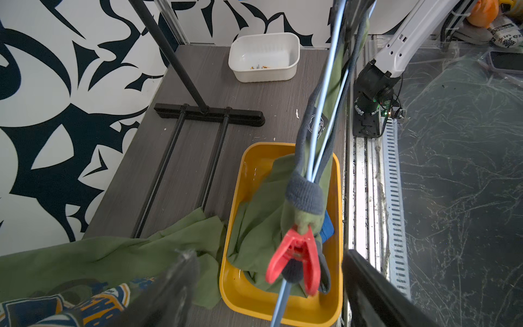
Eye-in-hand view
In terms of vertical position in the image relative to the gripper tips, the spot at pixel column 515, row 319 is further down.
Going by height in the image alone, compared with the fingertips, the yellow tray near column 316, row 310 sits lower.
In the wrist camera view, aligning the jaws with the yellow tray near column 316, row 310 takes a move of 10 centimetres right and 35 centimetres down.
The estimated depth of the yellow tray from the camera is 38 centimetres.
